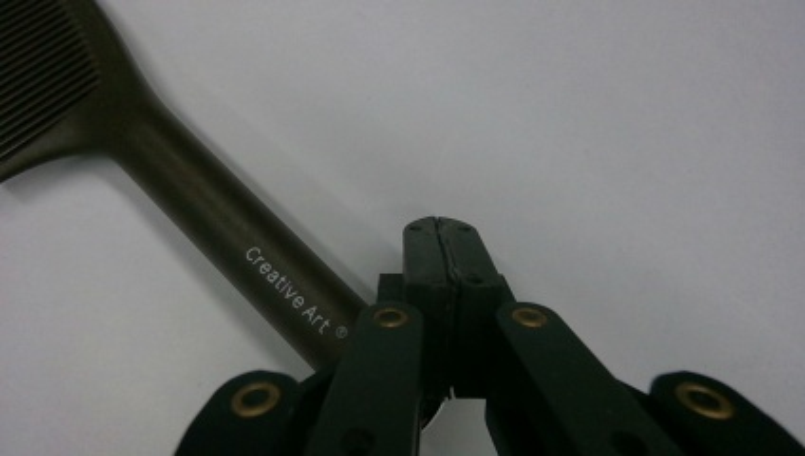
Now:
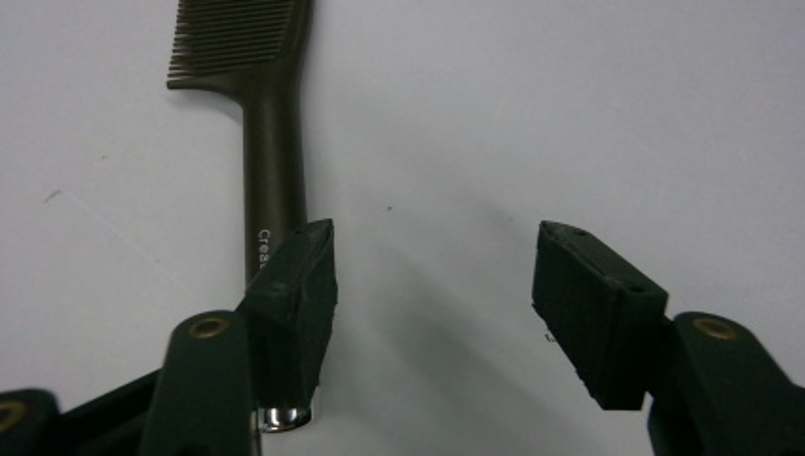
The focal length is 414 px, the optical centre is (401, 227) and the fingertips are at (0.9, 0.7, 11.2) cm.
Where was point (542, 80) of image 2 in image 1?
[498, 112]
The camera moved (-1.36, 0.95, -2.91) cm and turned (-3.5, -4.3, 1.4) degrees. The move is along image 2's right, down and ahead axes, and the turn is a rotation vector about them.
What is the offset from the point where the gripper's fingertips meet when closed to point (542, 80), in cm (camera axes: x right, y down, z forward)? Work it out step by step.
In image 1: (498, 112)
Lens distortion: small
Without the rotation = (498, 112) rotated by (3.5, 4.3, -1.4) degrees = (530, 79)
Disparity in x = 530 - 542 = -12 px
Pixels from centre = 530 - 401 = 129 px
Depth = (focal length · move right - pixels from centre · move ahead) / disparity = (414 · (-1.36) - 129 · (-2.91)) / (-12) = (-563.04 - (-375.39)) / (-12) = -187.65 / (-12) = 15.6 cm
Right of the camera = (x - centre x) · depth / focal length = (542 - 401) · 15.6 / 414 = 5.3 cm
Down from the camera = (y - centre y) · depth / focal length = (80 - 227) · 15.6 / 414 = -5.5 cm
From the fingertips = (right, down, depth) - fingertips = (5.3, -5.5, 15.6) - (0.9, 0.7, 11.2) = (4.4, -6.2, 4.4) cm
If I closed now, would that point be between the fingertips? no
